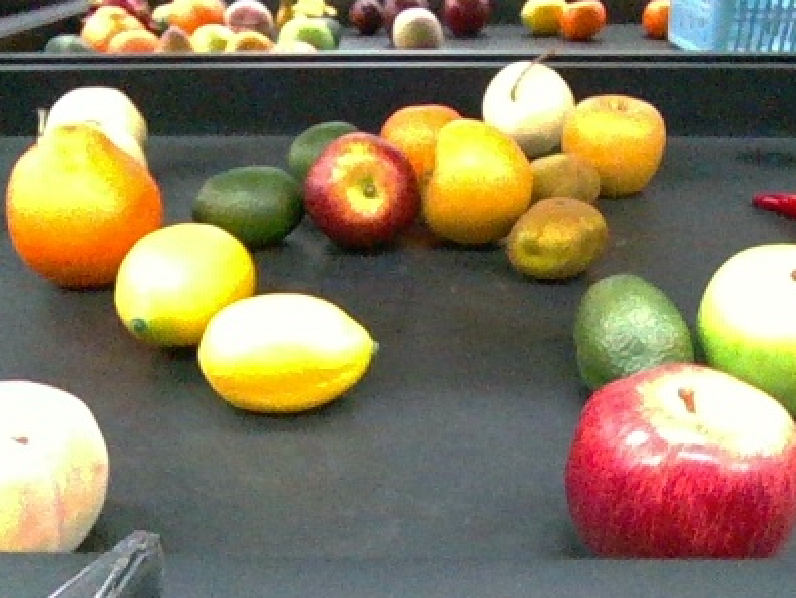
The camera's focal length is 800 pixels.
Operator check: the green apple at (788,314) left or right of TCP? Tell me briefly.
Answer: Going by the photo, right.
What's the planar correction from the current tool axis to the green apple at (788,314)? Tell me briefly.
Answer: You'd move 15.2 cm to the right and 8.3 cm down.
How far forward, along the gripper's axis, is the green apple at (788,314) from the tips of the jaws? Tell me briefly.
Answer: The green apple at (788,314): 25.4 cm.
